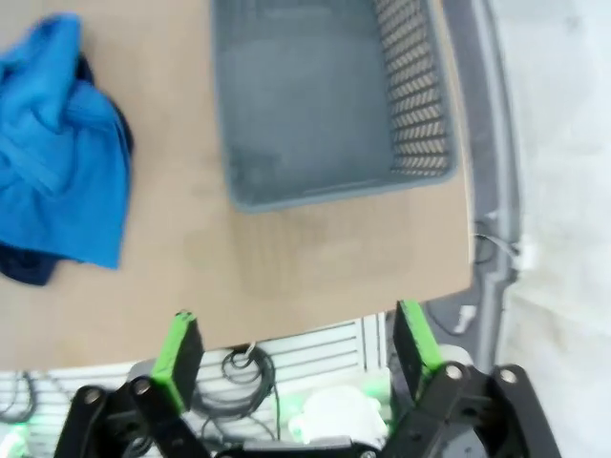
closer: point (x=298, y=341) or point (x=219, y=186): Point (x=219, y=186)
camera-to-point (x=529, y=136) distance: 1327mm
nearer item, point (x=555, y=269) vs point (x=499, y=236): Point (x=555, y=269)
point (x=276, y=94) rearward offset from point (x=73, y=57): 108mm
